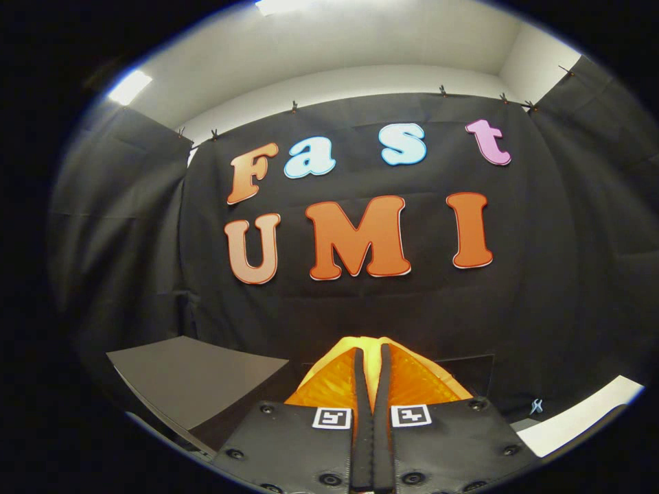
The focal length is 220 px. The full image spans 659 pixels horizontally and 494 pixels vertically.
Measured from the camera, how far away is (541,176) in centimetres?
65.0

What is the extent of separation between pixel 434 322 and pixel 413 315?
0.282ft

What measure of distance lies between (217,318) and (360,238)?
83.8 centimetres

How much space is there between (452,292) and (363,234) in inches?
16.05

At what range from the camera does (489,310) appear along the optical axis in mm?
648

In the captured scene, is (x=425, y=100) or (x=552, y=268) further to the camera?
(x=425, y=100)

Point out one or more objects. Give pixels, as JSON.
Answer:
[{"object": "flat grey panel", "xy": [191, 377]}, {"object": "pale strip", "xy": [585, 415]}]

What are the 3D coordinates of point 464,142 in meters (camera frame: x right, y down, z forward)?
(0.576, -0.560, 0.778)

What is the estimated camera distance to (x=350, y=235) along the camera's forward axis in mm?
835

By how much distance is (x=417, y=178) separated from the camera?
0.807 meters

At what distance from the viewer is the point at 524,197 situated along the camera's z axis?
0.669m

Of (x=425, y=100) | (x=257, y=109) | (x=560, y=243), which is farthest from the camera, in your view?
(x=257, y=109)

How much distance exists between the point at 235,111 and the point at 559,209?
2.212 m

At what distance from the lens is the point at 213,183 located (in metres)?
1.169

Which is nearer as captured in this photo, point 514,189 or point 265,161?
point 514,189

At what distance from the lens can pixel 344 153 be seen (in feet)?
3.068

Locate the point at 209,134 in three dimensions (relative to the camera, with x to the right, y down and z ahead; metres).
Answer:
(-0.999, -0.994, 1.364)

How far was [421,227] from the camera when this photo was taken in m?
0.767
